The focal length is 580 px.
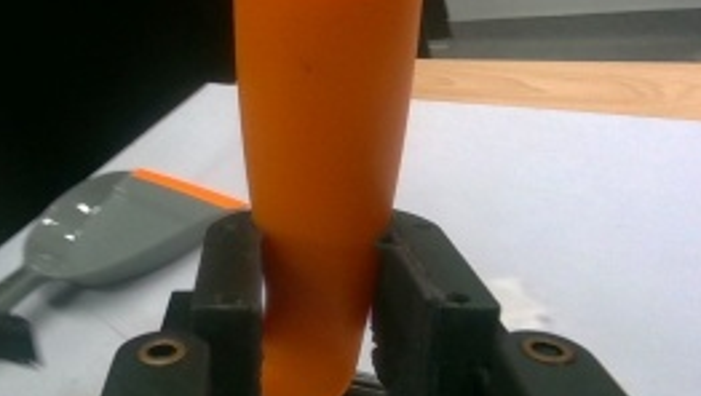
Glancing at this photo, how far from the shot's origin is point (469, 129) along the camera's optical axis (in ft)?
1.447

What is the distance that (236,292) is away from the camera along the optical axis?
7.6 cm

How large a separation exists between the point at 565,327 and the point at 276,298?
0.743 feet

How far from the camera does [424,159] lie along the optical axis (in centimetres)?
43.2

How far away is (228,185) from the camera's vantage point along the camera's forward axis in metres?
0.495

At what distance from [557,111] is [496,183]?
0.267 ft

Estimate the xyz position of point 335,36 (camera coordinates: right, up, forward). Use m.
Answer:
(-0.002, 0.022, 0.080)

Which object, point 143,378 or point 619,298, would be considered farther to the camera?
point 619,298

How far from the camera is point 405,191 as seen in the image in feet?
1.341

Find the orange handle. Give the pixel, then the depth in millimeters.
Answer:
[322,159], 87 millimeters

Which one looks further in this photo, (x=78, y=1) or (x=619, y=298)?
(x=78, y=1)

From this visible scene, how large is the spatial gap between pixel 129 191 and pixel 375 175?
1.631ft

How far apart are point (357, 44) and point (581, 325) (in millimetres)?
244

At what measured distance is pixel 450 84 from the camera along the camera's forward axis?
21.08 inches

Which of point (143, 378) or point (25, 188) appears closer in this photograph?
point (143, 378)

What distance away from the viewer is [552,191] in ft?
1.192

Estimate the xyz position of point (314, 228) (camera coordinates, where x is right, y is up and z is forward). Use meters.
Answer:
(-0.006, -0.005, 0.090)

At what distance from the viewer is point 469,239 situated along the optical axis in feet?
1.153
